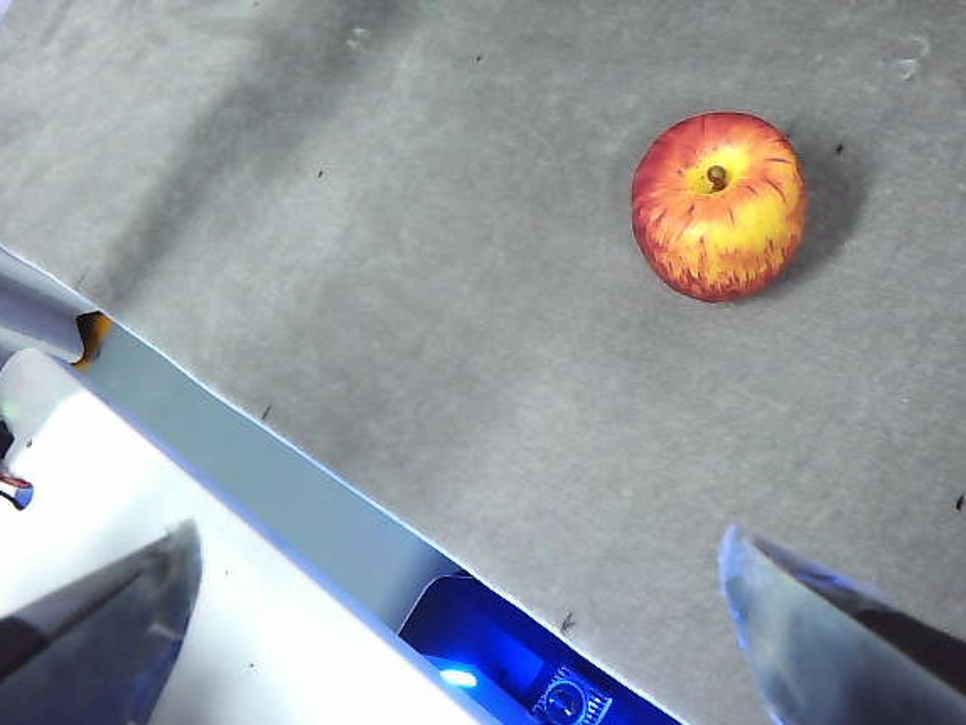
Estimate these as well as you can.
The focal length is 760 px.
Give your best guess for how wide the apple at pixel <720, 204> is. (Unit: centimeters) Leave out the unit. 6.7
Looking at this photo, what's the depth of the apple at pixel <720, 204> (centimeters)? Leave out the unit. 29.7
